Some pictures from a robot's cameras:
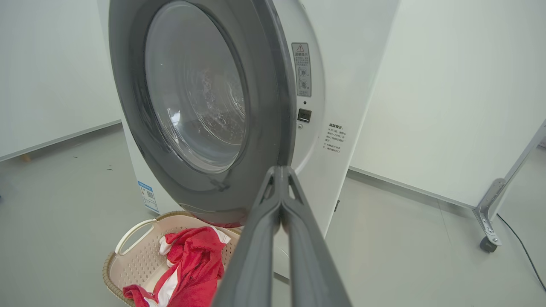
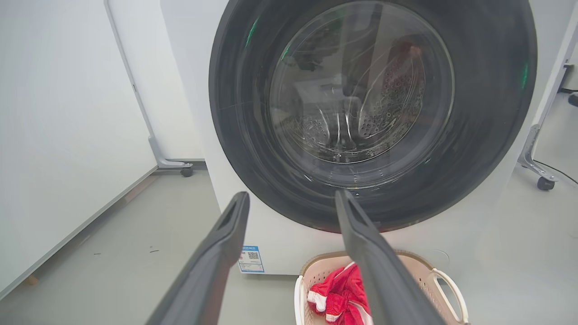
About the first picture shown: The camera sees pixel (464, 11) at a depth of 0.611 metres.
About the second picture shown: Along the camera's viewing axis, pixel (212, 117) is 0.377 metres out.
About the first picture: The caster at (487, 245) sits 0.731 metres from the camera.
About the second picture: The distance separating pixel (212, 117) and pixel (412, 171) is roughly 0.363 metres.
